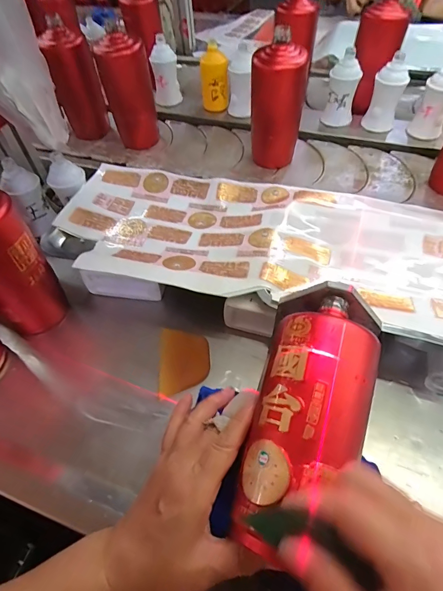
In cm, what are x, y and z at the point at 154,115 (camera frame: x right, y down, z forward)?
(-12.6, -34.0, 63.3)

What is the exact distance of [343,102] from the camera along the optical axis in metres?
0.62

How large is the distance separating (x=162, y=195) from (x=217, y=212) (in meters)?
0.09

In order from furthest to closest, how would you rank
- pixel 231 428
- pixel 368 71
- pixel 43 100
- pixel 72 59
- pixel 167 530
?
pixel 368 71
pixel 72 59
pixel 43 100
pixel 231 428
pixel 167 530

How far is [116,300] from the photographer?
464 millimetres

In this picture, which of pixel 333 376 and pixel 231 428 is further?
pixel 231 428

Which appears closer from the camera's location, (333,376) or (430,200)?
(333,376)

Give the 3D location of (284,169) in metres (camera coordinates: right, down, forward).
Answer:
(0.115, -0.228, 0.608)

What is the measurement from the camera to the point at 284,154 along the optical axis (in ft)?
1.96

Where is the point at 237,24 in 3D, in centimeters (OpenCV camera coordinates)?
(5.3, -88.5, 109.9)

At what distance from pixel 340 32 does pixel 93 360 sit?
0.98 m

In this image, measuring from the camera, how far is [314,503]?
175 millimetres

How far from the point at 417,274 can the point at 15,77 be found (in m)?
0.53

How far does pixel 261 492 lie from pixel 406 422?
0.21 meters

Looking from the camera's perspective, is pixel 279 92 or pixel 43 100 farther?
pixel 279 92

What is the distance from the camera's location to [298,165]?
61.2cm

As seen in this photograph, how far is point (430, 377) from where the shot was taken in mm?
355

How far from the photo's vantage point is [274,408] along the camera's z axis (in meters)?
0.24

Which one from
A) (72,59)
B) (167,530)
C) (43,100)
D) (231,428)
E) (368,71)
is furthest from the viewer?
(368,71)

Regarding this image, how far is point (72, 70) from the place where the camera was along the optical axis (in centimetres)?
58.8

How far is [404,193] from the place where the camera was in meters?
0.56

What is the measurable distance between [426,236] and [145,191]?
405 mm

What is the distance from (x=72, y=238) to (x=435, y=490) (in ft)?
1.67
